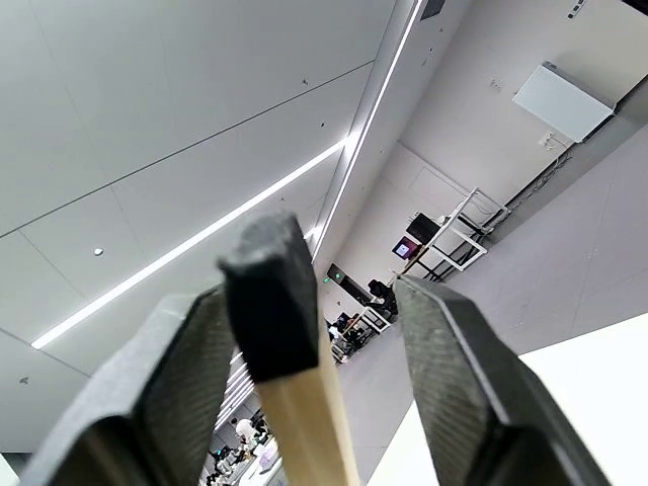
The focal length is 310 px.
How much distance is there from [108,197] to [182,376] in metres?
2.464

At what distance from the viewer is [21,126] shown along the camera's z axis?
144.5cm

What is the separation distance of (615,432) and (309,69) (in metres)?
2.931

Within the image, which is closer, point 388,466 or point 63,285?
point 388,466

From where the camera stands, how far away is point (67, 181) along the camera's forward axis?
178.2cm

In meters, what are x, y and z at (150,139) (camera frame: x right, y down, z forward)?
(-1.110, -0.782, 1.981)

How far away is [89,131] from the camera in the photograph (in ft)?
5.545

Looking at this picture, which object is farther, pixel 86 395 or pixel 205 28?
pixel 205 28

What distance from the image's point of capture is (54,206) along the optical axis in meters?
1.816

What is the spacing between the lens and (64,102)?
1514 millimetres

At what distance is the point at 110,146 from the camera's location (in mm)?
1828

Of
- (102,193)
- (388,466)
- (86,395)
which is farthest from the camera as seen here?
(102,193)

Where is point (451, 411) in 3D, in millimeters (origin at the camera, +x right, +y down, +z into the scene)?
(28, 33, 67)

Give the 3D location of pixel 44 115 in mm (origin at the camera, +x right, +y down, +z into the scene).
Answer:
(-1366, -710, 1485)

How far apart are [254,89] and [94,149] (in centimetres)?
116.6

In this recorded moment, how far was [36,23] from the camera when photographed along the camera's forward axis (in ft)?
4.038

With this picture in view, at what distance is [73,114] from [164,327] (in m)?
2.110

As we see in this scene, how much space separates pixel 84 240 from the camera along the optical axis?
6.967ft

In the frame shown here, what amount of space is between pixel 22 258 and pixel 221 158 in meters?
1.472

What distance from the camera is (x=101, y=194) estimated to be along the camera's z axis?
200.1 cm

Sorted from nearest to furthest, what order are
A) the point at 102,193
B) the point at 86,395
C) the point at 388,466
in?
1. the point at 86,395
2. the point at 388,466
3. the point at 102,193

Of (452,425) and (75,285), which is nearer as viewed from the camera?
(452,425)
